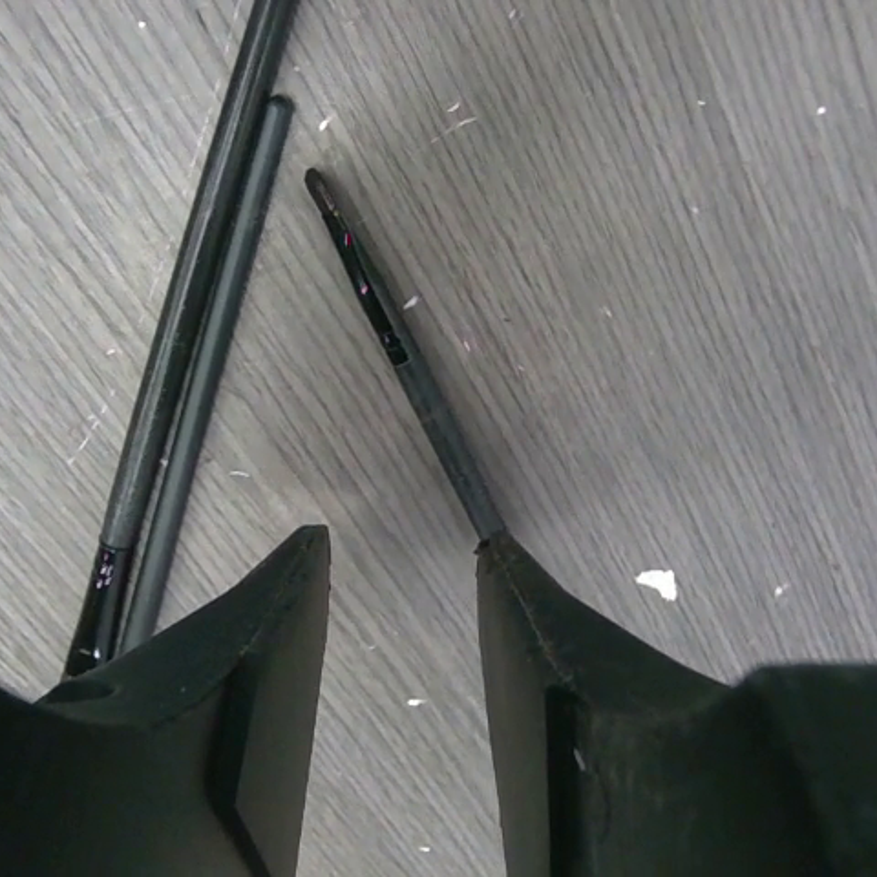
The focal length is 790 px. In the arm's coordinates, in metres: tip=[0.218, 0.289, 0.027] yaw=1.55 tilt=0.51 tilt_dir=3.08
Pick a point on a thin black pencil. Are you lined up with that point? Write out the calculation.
Thin black pencil: at (163, 384)
Spot straight below the gripper: (397, 505)
Error right in the image ≈ -0.045 m
Error up in the image ≈ 0.027 m
Image right, in the arm's axes = (cos(yaw), sin(yaw)) = (cos(1.55), sin(1.55)) = (0.021, 1.000)
Image up, in the arm's axes = (-sin(yaw), cos(yaw)) = (-1.000, 0.021)
Move = error right × image right + error up × image up = -0.045 × (0.021, 1.000) + 0.027 × (-1.000, 0.021) = (-0.028, -0.044) m
Goal = tip + move = (0.218, 0.289) + (-0.028, -0.044) = (0.190, 0.245) m
Length of the move = √((-0.028)² + (-0.044)²) = 0.052 m
Lined up (within 0.02 m)? 0.052 ≥ 0.02, so no
